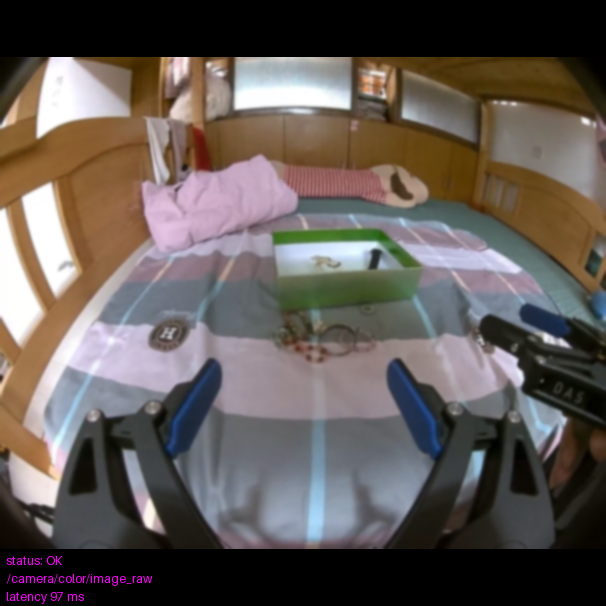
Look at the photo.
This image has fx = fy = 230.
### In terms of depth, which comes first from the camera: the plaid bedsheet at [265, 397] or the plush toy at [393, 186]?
the plaid bedsheet

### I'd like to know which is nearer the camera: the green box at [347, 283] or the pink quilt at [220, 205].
the green box

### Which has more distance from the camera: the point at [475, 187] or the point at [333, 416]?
the point at [475, 187]

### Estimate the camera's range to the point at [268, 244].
63.5 centimetres

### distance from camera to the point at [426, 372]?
29.8 centimetres

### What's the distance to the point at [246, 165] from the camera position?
79.0 centimetres

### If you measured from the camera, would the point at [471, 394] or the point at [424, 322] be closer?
the point at [471, 394]

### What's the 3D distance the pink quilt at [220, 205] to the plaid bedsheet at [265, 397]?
60.6 centimetres

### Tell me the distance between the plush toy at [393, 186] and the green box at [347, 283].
92.2 centimetres

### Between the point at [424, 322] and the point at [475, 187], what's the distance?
167.2 centimetres

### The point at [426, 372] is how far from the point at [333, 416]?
15.6 centimetres

